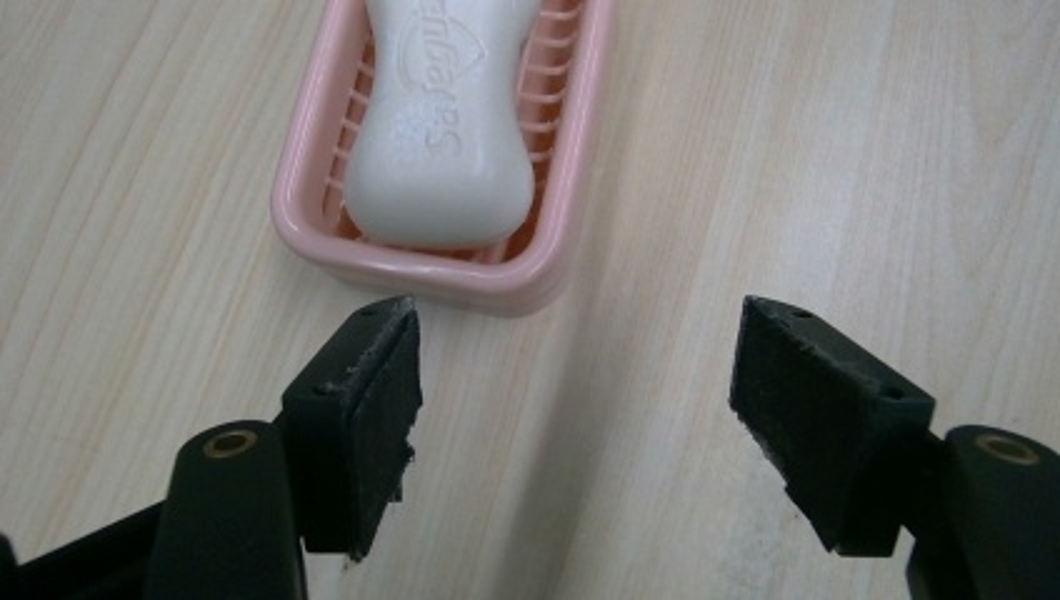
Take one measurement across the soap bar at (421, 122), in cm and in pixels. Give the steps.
True size ~ 3.9 cm
Opposite edges: (362, 121), (517, 125)
Size in the image = sqrt((517 - 362)**2 + (125 - 121)**2) = 155 px
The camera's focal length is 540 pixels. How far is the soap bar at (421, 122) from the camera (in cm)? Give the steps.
Distance from the camera = focal length * true size / size in the image = 540 * 3.9 / 155 = 13.6 cm
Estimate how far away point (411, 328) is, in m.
0.09
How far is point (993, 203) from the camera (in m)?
0.17
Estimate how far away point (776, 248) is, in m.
0.17
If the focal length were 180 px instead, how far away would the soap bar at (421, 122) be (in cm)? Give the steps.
Distance from the camera = focal length * true size / size in the image = 180 * 3.9 / 155 = 4.5 cm
